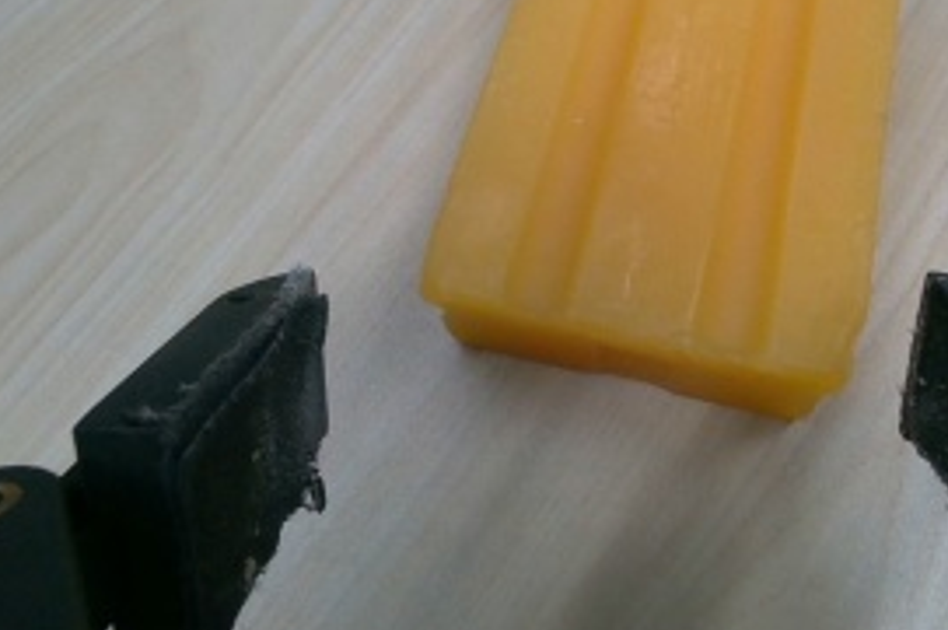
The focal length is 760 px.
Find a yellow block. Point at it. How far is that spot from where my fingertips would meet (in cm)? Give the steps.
Where the fingertips would meet: at (614, 316), depth ~ 11.4 cm
Yellow block: at (676, 124), depth ~ 13.1 cm
Ahead = object depth - fingertip depth = 13.1 - 11.4 = 1.7 cm
Right of the fingertips ~ 1.2 cm
Down from the fingertips ~ -3.2 cm
Distance = sqrt(ahead**2 + right**2 + down**2) = sqrt(1.7**2 + 1.2**2 + (-3.2)**2) = 3.8 cm
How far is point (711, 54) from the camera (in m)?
0.136
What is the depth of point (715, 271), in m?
0.120
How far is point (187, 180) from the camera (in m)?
0.170
